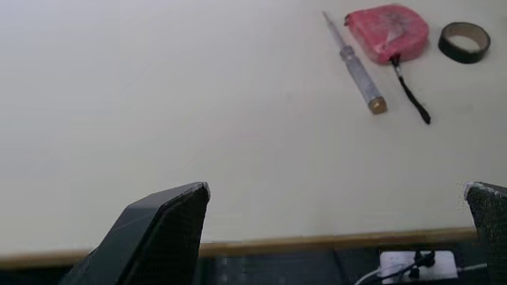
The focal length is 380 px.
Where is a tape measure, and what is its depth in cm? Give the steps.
Position in the image: (387, 32)
Edges: (356, 39), (427, 28)
Span in the image = sqrt((427 - 356)^2 + (39 - 28)^2) = 72 px
Actual span ≈ 6.0 cm
Distance from the camera = focal length * actual span / span in the image = 380 * 6.0 / 72 = 31.7 cm
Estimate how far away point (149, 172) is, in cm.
25.1
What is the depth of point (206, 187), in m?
0.103
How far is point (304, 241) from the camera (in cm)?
23.1
